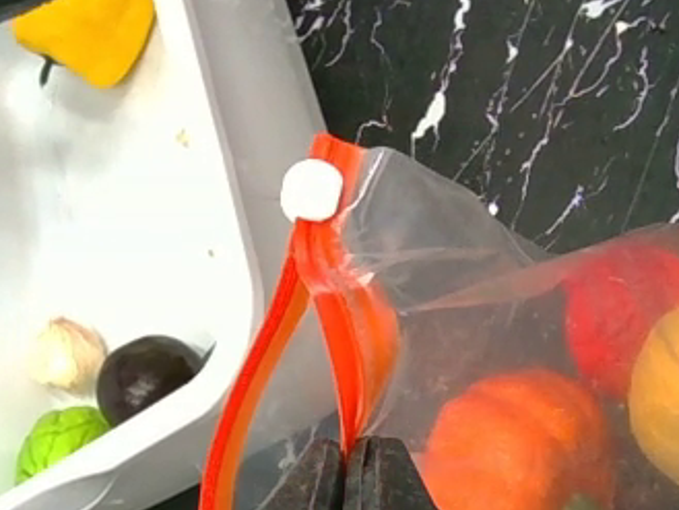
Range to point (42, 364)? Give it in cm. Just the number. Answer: 58.4
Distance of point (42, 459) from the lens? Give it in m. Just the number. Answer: 0.534
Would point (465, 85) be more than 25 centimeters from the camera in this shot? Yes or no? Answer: Yes
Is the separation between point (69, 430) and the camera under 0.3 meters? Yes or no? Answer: No
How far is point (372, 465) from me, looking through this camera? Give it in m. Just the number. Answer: 0.123
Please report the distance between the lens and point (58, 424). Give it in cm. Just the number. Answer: 54.6
